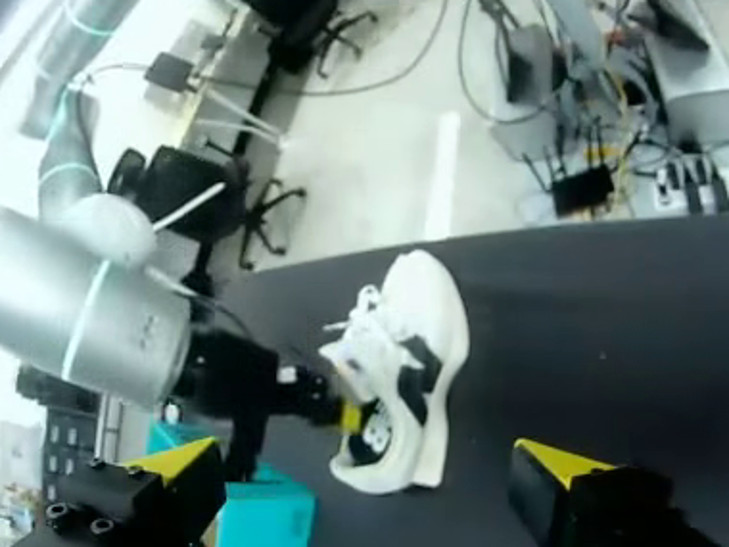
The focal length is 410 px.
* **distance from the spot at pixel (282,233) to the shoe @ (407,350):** 216 cm
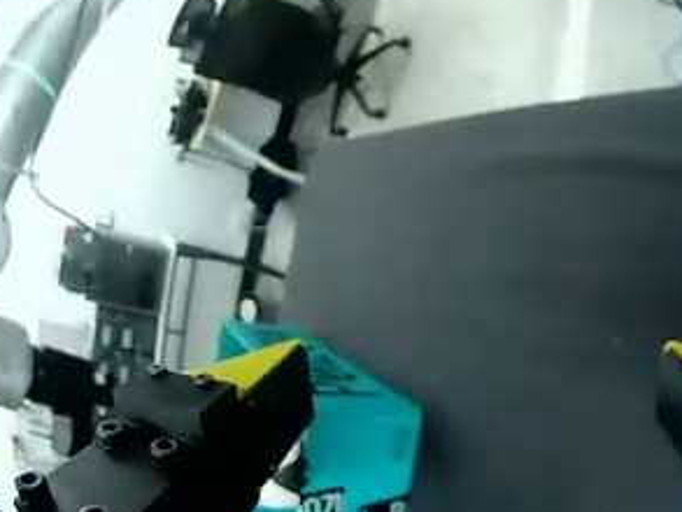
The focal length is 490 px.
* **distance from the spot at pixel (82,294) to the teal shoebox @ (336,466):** 242 cm
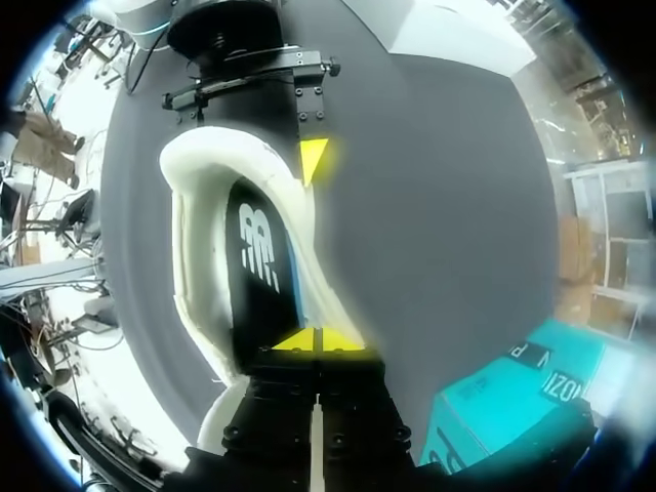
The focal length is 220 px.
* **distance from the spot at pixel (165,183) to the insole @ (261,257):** 15 cm
